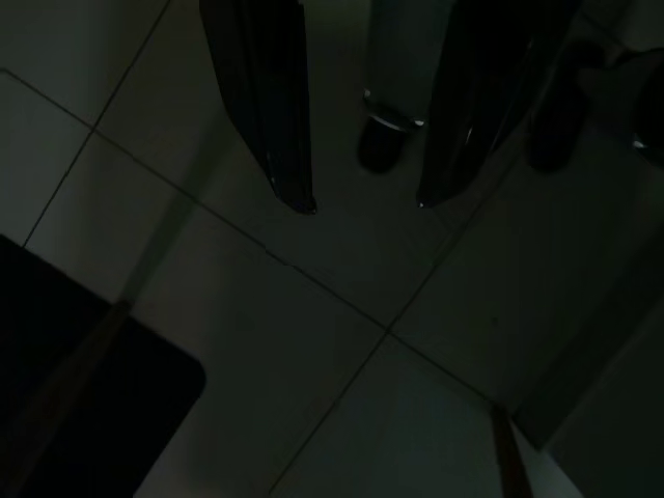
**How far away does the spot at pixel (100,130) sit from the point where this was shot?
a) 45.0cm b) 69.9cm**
b

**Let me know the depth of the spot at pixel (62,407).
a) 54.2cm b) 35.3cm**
a

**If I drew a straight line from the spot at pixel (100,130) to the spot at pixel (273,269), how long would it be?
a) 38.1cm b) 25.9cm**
a

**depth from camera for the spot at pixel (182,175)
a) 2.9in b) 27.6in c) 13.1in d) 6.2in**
b

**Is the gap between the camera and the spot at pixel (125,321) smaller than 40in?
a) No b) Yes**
b

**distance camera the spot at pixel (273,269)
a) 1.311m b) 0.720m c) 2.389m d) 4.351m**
b

